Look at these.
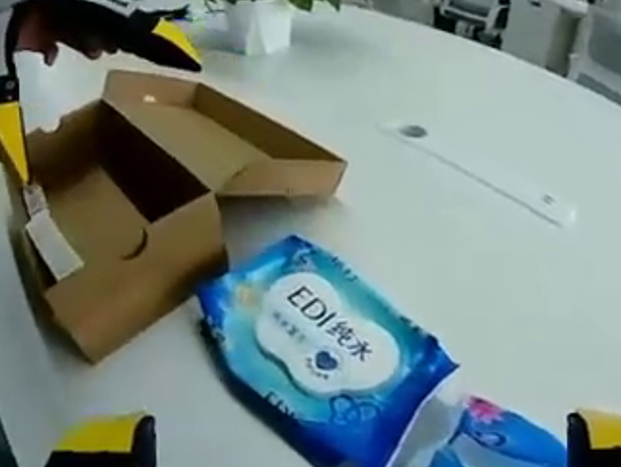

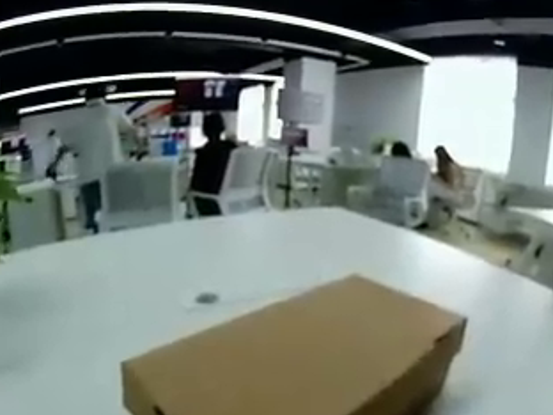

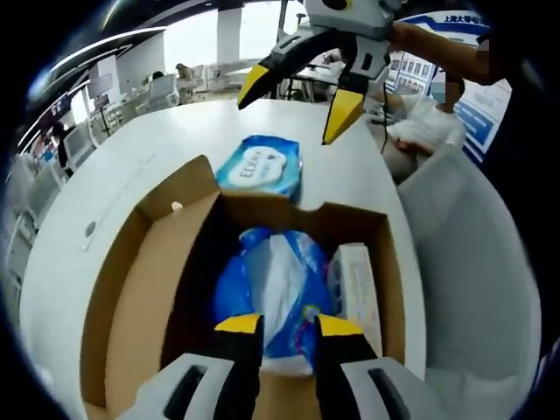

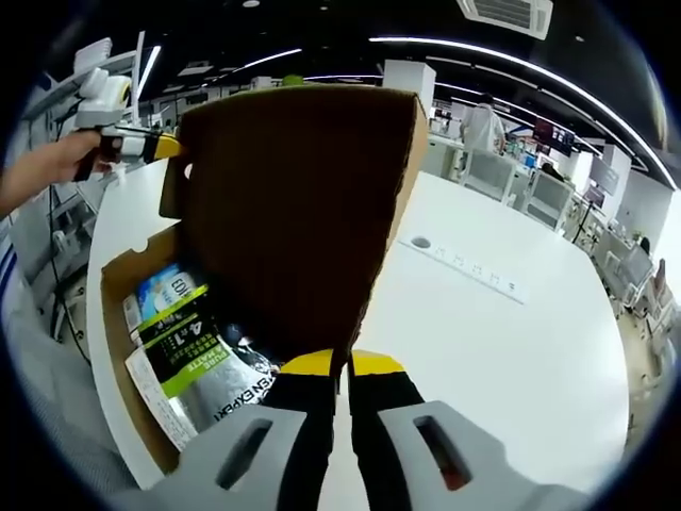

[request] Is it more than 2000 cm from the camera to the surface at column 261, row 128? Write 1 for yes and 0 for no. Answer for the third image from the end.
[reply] 0
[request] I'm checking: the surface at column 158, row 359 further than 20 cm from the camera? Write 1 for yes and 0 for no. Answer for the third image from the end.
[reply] 1
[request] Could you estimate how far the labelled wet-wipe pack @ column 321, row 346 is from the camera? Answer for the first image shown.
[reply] 27.0 cm.
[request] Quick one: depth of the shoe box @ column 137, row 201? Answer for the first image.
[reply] 44.3 cm.
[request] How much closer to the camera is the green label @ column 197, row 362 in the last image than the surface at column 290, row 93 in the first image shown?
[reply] 50.5 cm.
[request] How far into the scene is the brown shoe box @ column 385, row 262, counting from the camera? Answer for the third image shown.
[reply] 14.3 cm.
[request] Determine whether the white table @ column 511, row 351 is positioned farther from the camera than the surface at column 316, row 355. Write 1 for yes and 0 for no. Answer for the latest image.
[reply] 1
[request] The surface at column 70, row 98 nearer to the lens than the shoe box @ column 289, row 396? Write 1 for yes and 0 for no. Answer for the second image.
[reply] 0
